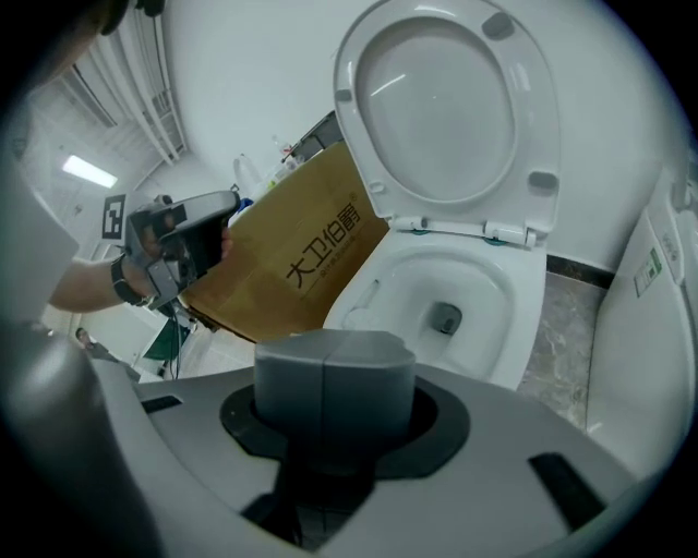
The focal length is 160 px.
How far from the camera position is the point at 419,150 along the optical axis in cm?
22.9

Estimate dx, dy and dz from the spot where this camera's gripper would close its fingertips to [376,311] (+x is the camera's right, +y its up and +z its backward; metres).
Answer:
(0.077, -0.031, -0.291)

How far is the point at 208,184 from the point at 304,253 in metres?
3.250

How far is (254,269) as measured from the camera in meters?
0.410

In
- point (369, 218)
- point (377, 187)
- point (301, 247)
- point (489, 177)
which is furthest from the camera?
point (369, 218)

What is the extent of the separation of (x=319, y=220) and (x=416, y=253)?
30.6 centimetres

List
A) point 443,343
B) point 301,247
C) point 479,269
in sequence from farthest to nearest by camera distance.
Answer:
point 301,247 → point 443,343 → point 479,269

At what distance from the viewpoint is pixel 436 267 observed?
363 mm

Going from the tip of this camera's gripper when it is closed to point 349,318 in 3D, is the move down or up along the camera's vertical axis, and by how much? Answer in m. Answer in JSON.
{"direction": "down", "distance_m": 0.040}

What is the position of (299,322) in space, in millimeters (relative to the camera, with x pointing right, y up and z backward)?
(-165, -152, -533)

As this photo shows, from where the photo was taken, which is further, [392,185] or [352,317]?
[352,317]

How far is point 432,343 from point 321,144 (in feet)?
2.478

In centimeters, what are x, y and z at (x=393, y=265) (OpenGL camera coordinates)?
(11.1, 2.9, -39.7)

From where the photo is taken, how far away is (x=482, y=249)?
25.4cm

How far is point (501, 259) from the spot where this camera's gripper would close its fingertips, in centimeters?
30.7

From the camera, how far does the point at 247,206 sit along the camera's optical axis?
57.5 centimetres

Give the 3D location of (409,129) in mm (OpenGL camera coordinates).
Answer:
(102, 247, -210)

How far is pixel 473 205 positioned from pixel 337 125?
49.4 centimetres

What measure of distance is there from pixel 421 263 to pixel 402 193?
0.554 ft

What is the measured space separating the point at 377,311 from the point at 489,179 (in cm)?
34.6

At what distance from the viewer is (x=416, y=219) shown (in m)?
0.336

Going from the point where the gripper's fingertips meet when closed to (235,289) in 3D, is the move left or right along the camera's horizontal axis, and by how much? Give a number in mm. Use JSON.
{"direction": "left", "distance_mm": 292}

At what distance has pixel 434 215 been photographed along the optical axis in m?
0.305

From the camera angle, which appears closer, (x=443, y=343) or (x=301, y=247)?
(x=443, y=343)

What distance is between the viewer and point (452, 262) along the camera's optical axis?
13.01 inches

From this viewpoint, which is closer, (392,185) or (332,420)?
(332,420)

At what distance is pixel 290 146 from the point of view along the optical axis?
2.281 ft
